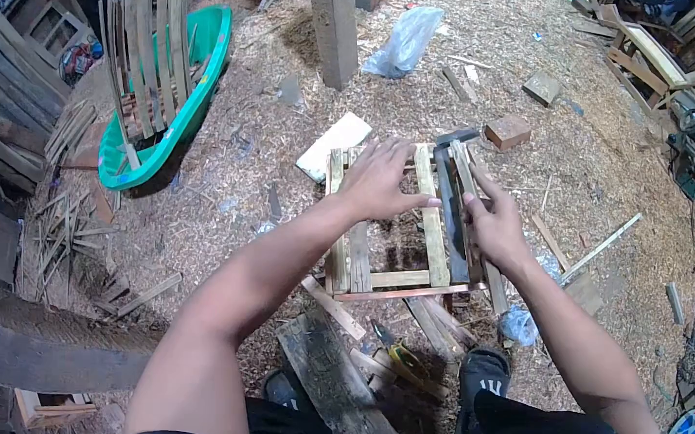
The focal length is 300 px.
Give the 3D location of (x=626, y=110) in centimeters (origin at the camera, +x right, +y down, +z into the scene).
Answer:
(106.9, -45.2, 73.0)

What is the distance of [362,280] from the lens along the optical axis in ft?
1.344

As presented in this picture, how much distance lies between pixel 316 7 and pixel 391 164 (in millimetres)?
409

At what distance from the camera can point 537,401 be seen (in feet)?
1.615

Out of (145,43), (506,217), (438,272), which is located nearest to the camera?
(506,217)

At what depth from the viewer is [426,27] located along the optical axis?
0.672 m

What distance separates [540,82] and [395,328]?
2.939 ft

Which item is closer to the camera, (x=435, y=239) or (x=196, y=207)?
(x=435, y=239)

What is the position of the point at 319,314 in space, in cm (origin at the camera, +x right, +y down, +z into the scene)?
(-5.9, 19.2, 57.2)

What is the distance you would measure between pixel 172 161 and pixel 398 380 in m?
0.801

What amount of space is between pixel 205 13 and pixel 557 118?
1229 millimetres

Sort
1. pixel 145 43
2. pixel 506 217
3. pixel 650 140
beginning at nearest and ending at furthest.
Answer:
pixel 506 217
pixel 145 43
pixel 650 140

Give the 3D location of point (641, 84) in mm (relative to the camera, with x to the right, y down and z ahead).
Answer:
(1239, -624, 719)

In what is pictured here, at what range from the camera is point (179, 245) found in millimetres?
694

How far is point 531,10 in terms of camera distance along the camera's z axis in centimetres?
97.4

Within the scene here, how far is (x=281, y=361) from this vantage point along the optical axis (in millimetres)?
594

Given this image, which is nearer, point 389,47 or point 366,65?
point 389,47

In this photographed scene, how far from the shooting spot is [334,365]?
533 millimetres

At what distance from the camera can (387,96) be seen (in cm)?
77.6

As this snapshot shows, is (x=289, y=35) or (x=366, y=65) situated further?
(x=289, y=35)

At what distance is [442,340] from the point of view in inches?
22.29

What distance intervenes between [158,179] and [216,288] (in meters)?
0.664

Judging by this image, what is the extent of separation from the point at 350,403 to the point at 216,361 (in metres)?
0.401
